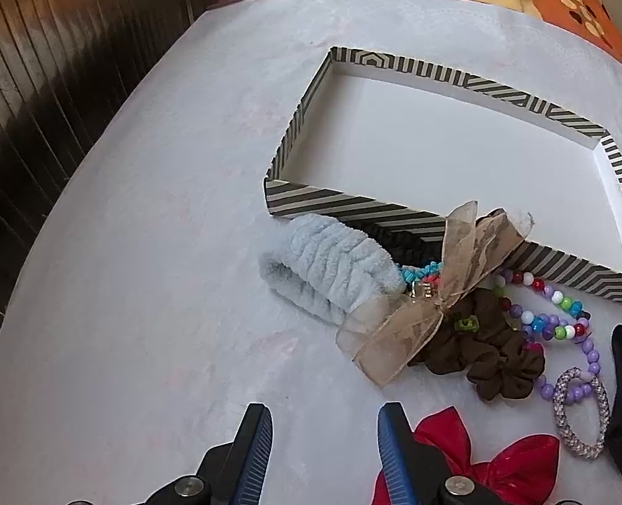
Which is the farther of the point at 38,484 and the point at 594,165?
the point at 594,165

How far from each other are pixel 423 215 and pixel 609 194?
26.4 cm

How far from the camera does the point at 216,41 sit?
0.44 meters

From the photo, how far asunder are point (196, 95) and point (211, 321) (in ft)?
0.86

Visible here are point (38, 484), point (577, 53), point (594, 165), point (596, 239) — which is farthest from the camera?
point (577, 53)

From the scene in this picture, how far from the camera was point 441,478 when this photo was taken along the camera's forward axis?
7.4cm

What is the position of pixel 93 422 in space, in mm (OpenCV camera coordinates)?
(-135, 98, 188)

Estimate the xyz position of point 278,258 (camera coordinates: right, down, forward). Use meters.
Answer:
(-0.018, 0.003, 0.214)

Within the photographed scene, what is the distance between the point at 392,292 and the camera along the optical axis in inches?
8.48

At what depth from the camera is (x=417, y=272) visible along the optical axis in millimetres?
229

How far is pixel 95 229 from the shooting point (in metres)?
0.27

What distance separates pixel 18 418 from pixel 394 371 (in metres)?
0.25

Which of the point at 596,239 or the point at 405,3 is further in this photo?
the point at 405,3

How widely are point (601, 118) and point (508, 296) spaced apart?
39.5cm

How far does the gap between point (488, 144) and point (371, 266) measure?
0.22 m

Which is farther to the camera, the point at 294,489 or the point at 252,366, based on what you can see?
the point at 252,366

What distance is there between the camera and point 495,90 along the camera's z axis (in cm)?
35.6

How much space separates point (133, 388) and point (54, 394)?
0.204 feet

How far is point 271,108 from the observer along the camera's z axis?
0.35 meters

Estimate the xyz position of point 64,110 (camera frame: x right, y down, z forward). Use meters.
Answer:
(-0.312, -0.195, 0.390)

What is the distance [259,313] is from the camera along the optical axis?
23.2 cm

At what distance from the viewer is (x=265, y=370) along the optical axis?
212 millimetres

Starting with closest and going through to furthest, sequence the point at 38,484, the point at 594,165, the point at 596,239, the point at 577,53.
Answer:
the point at 38,484, the point at 596,239, the point at 594,165, the point at 577,53
